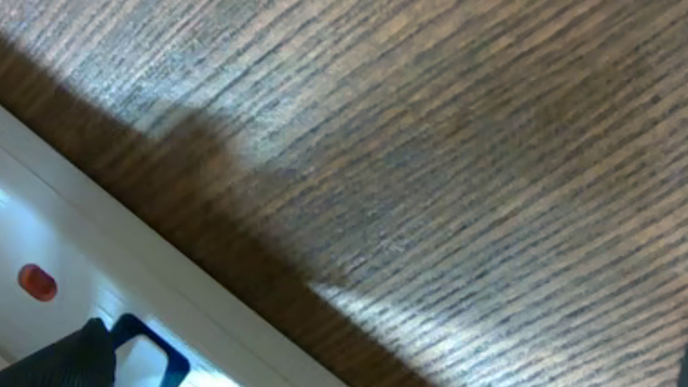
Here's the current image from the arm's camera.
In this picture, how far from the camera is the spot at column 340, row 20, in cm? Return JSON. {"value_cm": 9.4}
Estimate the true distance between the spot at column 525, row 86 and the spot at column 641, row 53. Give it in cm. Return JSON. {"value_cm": 1.7}
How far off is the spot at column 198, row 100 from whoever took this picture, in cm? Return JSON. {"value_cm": 10.8}
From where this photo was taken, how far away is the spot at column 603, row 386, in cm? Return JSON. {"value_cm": 10.0}
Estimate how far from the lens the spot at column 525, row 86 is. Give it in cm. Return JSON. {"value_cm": 8.7}
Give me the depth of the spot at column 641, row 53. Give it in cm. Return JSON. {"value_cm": 8.0}
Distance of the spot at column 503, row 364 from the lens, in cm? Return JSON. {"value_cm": 10.5}
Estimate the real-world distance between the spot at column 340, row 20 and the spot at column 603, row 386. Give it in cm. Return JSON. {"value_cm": 7.6}
